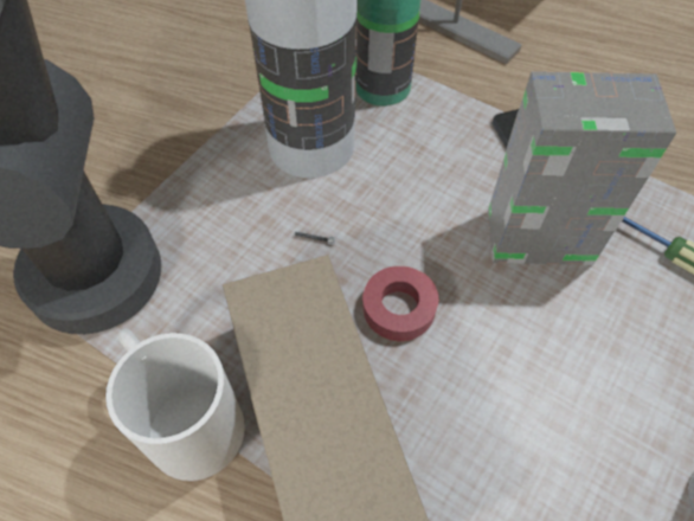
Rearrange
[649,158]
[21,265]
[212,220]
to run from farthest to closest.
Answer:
[212,220]
[21,265]
[649,158]

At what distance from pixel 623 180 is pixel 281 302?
10.52 inches

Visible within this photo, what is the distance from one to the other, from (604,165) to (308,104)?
9.54 inches

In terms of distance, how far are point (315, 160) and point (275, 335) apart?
0.212 metres

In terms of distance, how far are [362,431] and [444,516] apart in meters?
0.102

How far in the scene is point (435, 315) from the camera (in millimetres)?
523

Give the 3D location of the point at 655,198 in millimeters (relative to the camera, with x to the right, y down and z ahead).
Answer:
(296, -60, 599)

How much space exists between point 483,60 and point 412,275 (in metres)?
0.312

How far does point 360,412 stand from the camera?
1.354 feet

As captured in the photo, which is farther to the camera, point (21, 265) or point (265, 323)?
point (21, 265)

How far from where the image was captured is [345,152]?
0.607m

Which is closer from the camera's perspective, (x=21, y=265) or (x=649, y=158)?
(x=649, y=158)

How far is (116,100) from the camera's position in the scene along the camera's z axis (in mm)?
675

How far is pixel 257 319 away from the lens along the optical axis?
17.71 inches

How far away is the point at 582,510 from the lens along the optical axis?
1.471 ft

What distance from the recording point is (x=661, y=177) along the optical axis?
2.019 feet

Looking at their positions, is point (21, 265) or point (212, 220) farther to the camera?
point (212, 220)

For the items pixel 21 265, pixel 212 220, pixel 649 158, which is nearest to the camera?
pixel 649 158

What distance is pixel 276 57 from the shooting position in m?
0.496

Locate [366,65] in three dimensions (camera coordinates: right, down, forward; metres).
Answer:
(0.020, -0.197, 0.629)

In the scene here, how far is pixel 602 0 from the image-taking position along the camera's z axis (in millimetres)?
765

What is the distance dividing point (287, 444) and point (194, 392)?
123 millimetres

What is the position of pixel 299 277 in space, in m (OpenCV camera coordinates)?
(-0.036, 0.013, 0.468)
